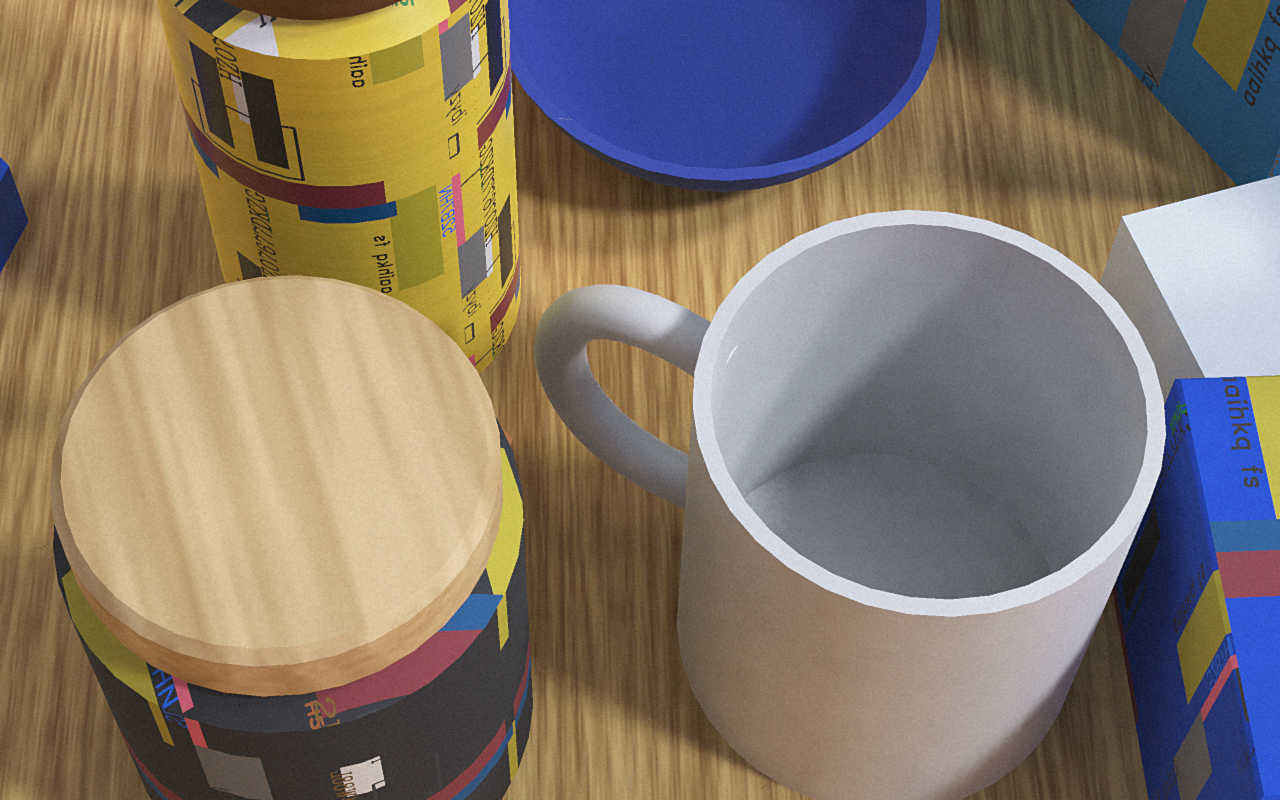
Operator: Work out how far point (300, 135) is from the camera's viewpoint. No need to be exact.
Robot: 40 cm
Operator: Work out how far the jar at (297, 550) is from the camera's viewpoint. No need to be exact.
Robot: 36 cm
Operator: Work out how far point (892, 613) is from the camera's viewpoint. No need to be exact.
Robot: 37 cm
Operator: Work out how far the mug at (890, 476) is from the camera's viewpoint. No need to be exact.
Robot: 48 cm
